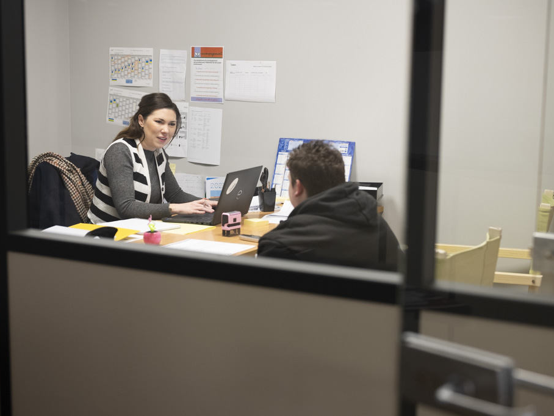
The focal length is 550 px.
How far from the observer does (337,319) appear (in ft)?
3.82

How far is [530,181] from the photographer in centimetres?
92

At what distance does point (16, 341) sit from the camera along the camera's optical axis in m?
1.53

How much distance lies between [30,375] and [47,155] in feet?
4.40

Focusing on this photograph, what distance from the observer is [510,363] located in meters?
0.62

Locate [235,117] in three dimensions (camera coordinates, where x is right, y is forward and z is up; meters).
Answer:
(-0.29, 3.86, 0.63)

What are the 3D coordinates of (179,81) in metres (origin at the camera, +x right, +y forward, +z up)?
(-0.70, 3.97, 0.91)

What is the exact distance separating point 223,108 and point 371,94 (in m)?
1.06

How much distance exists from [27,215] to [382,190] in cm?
155

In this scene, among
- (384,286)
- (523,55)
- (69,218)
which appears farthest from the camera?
(69,218)

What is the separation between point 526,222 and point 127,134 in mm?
2302

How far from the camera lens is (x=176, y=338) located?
1.34 m

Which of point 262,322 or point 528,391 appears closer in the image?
point 528,391

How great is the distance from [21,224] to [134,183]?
1258mm

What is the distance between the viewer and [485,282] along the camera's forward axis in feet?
3.12

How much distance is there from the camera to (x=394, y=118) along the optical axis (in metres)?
3.46

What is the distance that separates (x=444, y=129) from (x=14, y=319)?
1.26 metres

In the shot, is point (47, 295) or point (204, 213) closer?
point (47, 295)

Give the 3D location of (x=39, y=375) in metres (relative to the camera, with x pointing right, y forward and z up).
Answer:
(-0.65, 1.51, -0.46)

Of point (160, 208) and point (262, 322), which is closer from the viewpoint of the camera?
point (262, 322)

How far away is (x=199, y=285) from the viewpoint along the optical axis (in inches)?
51.0

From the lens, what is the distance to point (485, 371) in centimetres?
63

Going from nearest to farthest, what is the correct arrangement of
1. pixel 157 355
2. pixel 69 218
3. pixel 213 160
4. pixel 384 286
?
pixel 384 286
pixel 157 355
pixel 69 218
pixel 213 160
